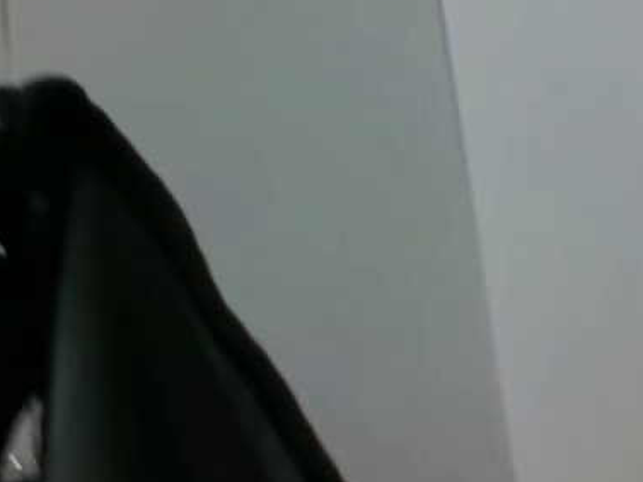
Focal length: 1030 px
Looking through the camera, the spot at pixel (553, 12) is about 813 millimeters away.
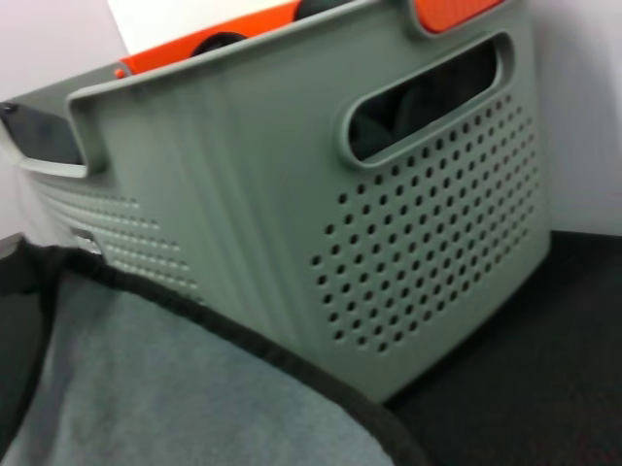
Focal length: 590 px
Looking through the camera, the spot at pixel (21, 72) is about 675 millimeters away.
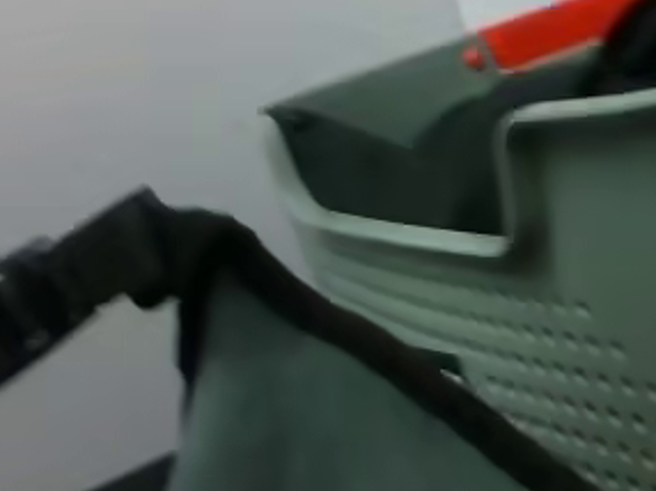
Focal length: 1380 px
Looking through the camera, the spot at pixel (186, 125) is about 809 millimeters away.
